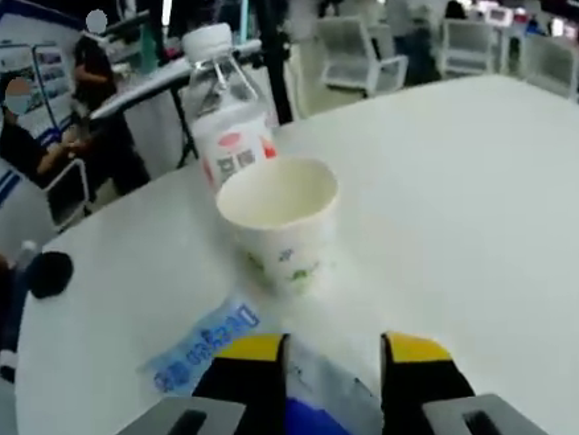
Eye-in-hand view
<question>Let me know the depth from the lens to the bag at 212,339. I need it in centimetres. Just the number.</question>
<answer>16.5</answer>
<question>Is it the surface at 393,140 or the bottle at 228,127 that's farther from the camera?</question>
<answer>surface at 393,140</answer>
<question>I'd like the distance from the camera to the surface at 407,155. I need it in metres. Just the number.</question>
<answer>0.312</answer>
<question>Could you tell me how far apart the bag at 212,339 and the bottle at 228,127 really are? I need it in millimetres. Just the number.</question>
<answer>134</answer>
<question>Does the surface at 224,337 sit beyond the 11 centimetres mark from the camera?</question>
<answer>Yep</answer>
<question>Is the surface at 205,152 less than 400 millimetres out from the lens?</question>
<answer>Yep</answer>
